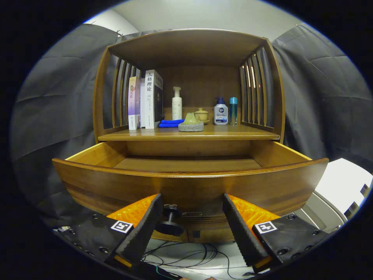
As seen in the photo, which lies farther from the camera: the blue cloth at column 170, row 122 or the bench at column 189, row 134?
the blue cloth
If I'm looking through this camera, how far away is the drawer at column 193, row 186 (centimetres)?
13 centimetres
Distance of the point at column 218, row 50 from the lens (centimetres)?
38 centimetres
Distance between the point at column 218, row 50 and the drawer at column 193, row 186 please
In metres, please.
0.55 metres
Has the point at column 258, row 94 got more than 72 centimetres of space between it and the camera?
no
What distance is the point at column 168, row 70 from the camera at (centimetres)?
57 centimetres
